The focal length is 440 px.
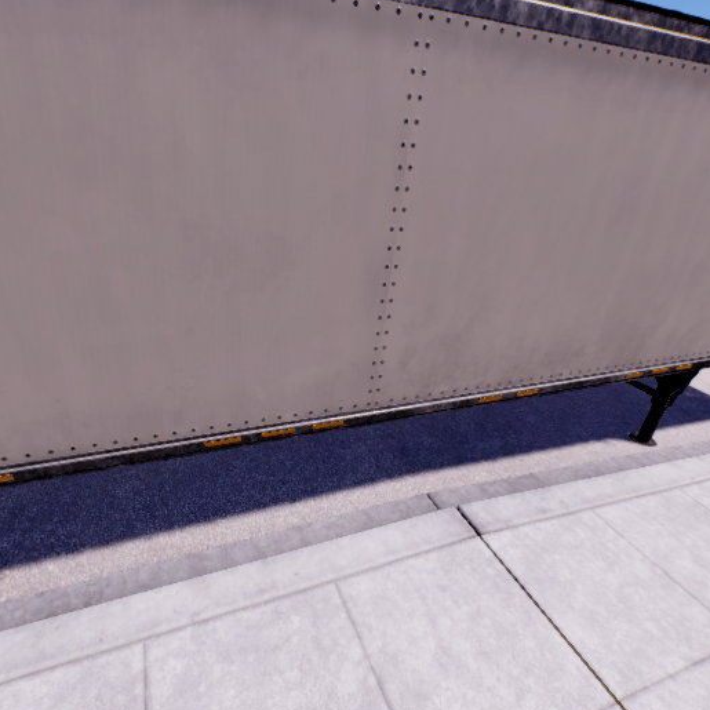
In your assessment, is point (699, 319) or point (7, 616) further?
point (699, 319)

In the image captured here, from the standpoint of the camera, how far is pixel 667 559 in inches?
145

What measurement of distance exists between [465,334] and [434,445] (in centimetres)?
196

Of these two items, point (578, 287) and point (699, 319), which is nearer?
point (578, 287)

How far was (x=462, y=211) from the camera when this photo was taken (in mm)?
3046

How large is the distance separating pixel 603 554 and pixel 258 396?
9.91ft

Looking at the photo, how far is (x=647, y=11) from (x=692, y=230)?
1.89m

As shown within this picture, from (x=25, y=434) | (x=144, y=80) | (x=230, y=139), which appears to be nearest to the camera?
(x=144, y=80)

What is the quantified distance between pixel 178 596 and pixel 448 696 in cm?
177

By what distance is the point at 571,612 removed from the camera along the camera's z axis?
3039 millimetres

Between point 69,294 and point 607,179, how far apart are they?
3.69m

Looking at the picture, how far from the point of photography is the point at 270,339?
9.39 feet

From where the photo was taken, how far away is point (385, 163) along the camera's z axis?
2.68 metres

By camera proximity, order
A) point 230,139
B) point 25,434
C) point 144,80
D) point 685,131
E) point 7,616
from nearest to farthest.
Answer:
point 144,80 → point 230,139 → point 25,434 → point 7,616 → point 685,131

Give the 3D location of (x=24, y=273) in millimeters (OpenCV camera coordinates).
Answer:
(-1666, -404, 2134)

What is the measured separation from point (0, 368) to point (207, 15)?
2.04 metres

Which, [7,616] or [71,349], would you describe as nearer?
[71,349]

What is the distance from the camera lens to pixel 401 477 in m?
4.48

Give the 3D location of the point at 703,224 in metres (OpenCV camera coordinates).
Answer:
(3.04, -1.13, 4.13)

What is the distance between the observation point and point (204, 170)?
7.51ft

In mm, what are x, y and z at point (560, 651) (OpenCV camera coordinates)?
(1280, 1868, 2771)

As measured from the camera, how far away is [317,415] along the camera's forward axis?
329 centimetres

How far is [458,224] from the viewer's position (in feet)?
10.1
